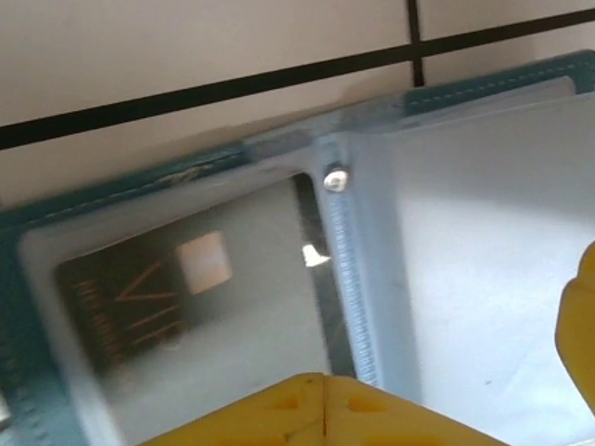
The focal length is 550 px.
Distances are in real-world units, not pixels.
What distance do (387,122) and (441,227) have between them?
0.089ft

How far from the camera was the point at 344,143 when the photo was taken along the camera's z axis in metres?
0.125

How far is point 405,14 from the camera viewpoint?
5.12 inches

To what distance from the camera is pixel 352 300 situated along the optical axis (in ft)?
0.425

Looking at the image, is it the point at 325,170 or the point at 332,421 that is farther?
the point at 325,170

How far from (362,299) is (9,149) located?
3.19 inches

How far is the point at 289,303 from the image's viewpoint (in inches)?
4.77

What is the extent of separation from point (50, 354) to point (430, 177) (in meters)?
0.085

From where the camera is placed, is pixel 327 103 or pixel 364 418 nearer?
pixel 364 418

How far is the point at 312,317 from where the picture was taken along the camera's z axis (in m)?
0.125

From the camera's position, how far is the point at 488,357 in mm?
142

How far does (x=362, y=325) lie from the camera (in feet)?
0.439

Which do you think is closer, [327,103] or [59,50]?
[59,50]

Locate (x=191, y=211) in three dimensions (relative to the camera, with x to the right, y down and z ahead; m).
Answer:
(-0.021, -0.002, 0.108)

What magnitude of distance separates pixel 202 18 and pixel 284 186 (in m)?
0.037

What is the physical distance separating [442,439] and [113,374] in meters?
0.065

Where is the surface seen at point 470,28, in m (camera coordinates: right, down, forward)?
(0.046, -0.051, 0.141)

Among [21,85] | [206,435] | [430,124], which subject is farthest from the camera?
[430,124]

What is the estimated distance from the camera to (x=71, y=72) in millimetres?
99

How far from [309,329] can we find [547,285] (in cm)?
6.4

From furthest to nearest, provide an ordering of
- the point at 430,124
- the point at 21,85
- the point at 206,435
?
1. the point at 430,124
2. the point at 21,85
3. the point at 206,435

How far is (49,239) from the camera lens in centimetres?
10.1

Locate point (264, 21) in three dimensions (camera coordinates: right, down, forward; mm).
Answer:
(-7, -42, 114)
